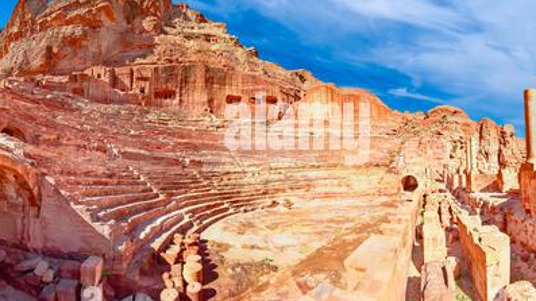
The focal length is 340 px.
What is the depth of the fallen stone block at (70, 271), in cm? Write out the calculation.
Endpoints: (58, 269), (79, 269)
Physical span ≈ 32.7 cm
Span in the image = 79 - 58 = 21 px
Distance = focal length · physical span / span in the image = 340 · 32.7 / 21 = 529.4 cm
